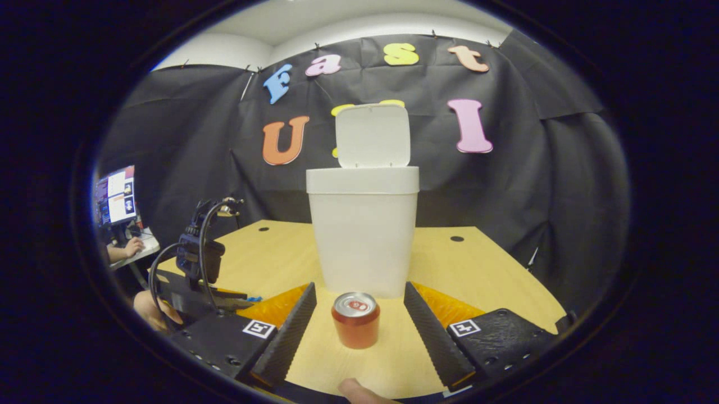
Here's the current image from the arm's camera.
* **the spot at pixel (219, 152) distance from lens:** 805 millimeters
* **depth at the spot at pixel (421, 78):** 616 millimeters
* **farther from viewpoint the spot at pixel (262, 179) vs the spot at pixel (361, 310):** the spot at pixel (262, 179)
